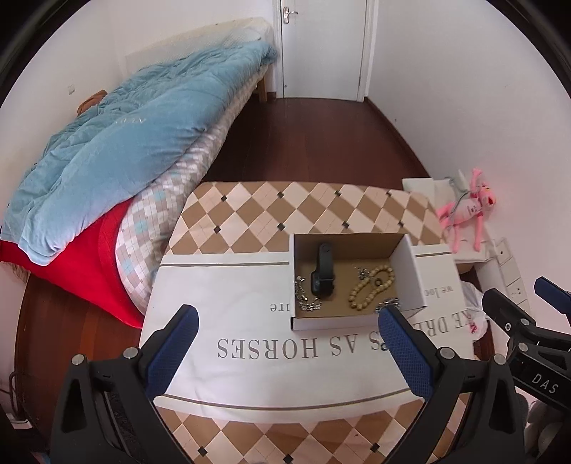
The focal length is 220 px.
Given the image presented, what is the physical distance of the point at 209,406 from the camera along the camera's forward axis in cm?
23.0

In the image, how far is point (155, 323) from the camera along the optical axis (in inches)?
11.71

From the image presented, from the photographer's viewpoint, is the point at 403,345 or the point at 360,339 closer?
the point at 403,345

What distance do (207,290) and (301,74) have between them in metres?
2.286

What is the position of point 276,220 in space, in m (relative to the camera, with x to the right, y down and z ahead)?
(-0.021, -0.041, 0.415)

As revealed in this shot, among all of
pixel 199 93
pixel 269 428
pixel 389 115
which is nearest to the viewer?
pixel 269 428

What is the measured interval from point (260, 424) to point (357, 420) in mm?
133

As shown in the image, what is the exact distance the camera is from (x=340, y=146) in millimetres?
1383

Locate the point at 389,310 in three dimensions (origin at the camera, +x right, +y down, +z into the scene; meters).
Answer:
(0.052, 0.034, 0.098)

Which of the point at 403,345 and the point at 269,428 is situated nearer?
the point at 403,345

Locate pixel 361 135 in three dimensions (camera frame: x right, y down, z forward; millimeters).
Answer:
(582, -836, 1492)

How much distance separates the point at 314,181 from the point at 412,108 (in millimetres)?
926

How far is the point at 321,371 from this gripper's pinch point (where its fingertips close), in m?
0.202

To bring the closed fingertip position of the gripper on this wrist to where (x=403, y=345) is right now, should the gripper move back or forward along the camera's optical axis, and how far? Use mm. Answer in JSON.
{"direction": "back", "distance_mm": 51}

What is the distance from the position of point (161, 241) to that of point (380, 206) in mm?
477

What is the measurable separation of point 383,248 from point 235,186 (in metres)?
0.333

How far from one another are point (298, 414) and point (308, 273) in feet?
0.718

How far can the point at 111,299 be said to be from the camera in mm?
410

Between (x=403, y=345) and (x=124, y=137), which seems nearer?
(x=403, y=345)

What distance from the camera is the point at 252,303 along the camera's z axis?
324mm

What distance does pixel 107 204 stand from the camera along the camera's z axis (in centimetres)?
34.5

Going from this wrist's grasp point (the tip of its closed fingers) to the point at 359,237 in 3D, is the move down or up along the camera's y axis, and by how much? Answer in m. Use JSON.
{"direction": "up", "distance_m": 0.042}

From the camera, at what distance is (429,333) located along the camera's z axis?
280 mm

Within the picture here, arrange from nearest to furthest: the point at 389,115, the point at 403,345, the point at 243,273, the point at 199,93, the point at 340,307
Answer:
the point at 403,345 → the point at 340,307 → the point at 243,273 → the point at 199,93 → the point at 389,115

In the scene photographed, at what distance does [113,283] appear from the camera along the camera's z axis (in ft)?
1.182

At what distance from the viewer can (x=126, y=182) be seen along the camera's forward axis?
36.5cm

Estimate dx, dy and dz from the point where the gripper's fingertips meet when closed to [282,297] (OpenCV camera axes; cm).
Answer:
(-0.6, 5.0, 19.8)
